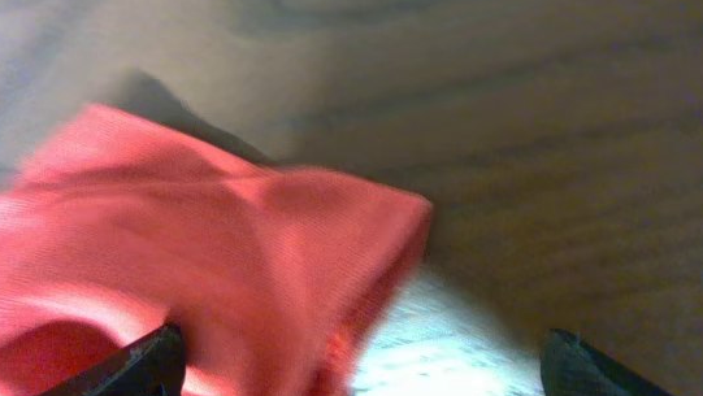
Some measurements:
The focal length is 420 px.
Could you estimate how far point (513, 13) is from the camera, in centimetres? 9.5 cm
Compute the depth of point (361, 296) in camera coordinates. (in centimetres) 9.7 cm
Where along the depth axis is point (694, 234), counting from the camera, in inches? 3.4 in
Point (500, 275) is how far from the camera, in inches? 3.9 in
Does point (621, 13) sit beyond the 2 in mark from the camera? Yes
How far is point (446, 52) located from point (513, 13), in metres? 0.017 m
